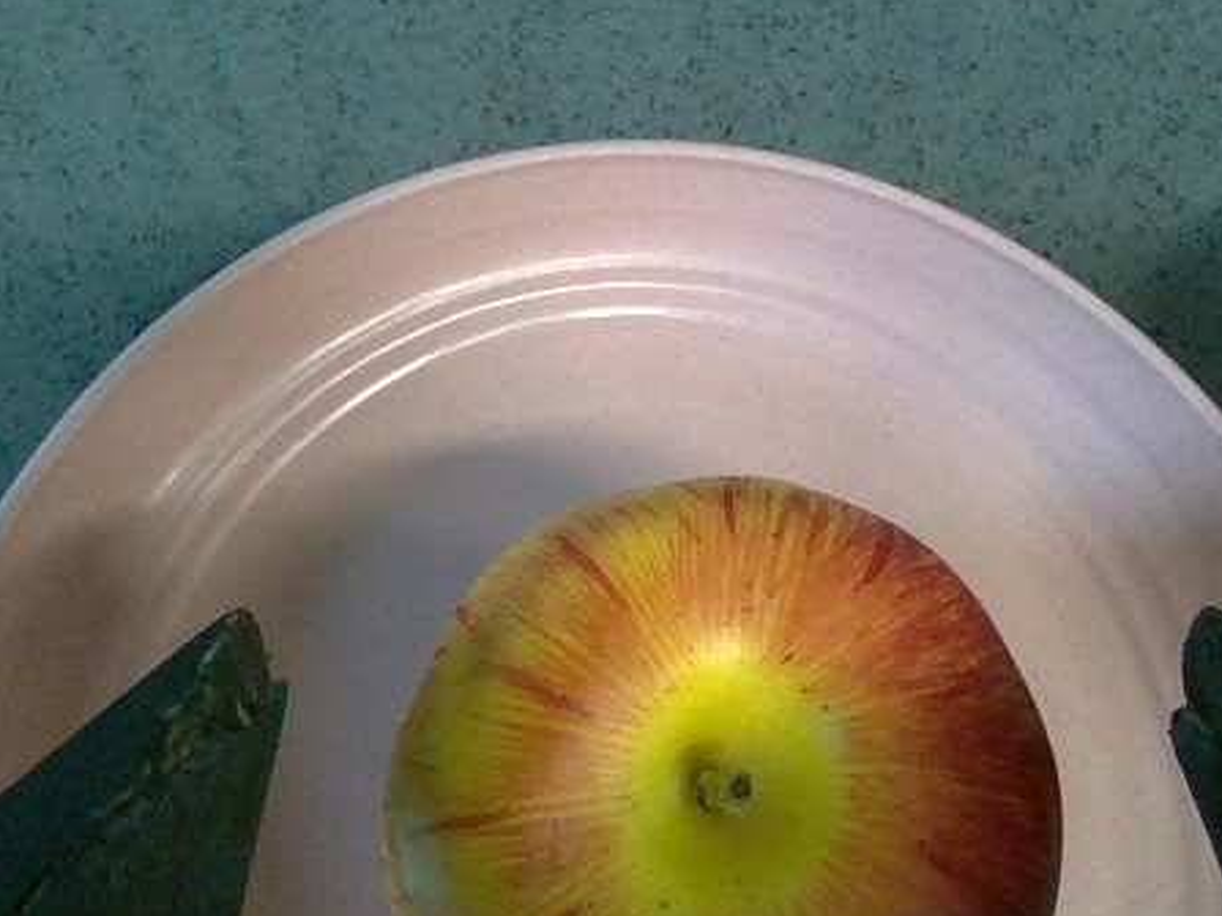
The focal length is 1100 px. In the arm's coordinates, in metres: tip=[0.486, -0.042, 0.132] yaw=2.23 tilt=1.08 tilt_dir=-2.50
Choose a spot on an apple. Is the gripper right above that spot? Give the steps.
Apple: pixel (720, 777)
Where the gripper would land: (697, 642)
Offset right in the image ≈ 0.002 m
Offset up in the image ≈ -0.013 m
Image right, in the arm's axes = (cos(yaw), sin(yaw)) = (cos(2.23), sin(2.23)) = (-0.612, 0.790)
Image up, in the arm's axes = (-sin(yaw), cos(yaw)) = (-0.790, -0.612)
Move = offset right × image right + offset up × image up = 0.002 × (-0.612, 0.790) + (-0.013) × (-0.790, -0.612) = (0.009, 0.010) m
Goal = tip + move = (0.486, -0.042) + (0.009, 0.010) = (0.495, -0.032) m
Length of the move = √(0.009² + 0.010²) = 0.013 m
Lined up (within 0.02 m)? 0.013 < 0.02, so yes
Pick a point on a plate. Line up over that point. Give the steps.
Plate: pixel (638, 313)
Where the gripper would land: (697, 642)
Offset right in the image ≈ -0.001 m
Offset up in the image ≈ 0.078 m
Image right, in the arm's axes = (cos(yaw), sin(yaw)) = (cos(2.23), sin(2.23)) = (-0.612, 0.790)
Image up, in the arm's axes = (-sin(yaw), cos(yaw)) = (-0.790, -0.612)
Move = offset right × image right + offset up × image up = -0.001 × (-0.612, 0.790) + 0.078 × (-0.790, -0.612) = (-0.061, -0.049) m
Goal = tip + move = (0.486, -0.042) + (-0.061, -0.049) = (0.425, -0.091) m
Length of the move = √((-0.061)² + (-0.049)²) = 0.078 m
Lined up already (within 0.02 m)? 0.078 ≥ 0.02, so no
